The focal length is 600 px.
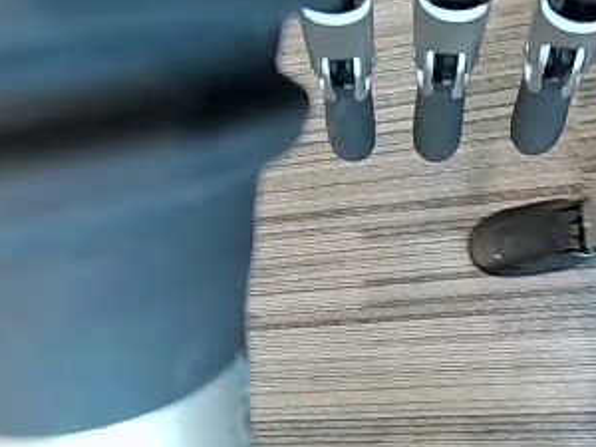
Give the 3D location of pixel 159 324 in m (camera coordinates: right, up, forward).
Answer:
(-0.014, -0.011, 0.065)

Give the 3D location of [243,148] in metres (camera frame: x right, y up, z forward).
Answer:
(-0.005, 0.007, 0.058)

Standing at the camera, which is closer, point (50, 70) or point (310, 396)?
point (50, 70)

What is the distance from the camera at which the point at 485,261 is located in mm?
526

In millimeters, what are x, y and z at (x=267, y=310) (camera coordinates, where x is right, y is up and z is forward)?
(-31, -91, 623)

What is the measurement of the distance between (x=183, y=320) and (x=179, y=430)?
0.015m

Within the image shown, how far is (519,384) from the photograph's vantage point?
525 millimetres

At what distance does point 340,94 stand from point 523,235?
1.185ft

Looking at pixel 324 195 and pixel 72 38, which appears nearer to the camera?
pixel 72 38

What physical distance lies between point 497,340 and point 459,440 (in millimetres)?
102

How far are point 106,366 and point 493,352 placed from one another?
525 millimetres

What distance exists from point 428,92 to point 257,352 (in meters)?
0.482

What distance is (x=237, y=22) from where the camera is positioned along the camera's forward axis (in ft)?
0.179

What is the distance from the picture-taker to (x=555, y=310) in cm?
52.1

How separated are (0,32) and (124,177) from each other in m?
0.013

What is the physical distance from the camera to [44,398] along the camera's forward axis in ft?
0.212

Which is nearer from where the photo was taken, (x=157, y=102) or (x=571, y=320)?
(x=157, y=102)

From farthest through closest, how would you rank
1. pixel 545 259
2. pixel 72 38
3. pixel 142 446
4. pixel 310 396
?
pixel 310 396 → pixel 545 259 → pixel 142 446 → pixel 72 38

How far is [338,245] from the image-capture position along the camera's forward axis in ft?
1.974

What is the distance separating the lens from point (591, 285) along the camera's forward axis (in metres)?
0.512

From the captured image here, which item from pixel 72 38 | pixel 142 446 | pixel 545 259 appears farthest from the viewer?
pixel 545 259

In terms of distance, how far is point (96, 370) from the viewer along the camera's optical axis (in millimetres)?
64

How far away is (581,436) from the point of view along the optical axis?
1.639 ft
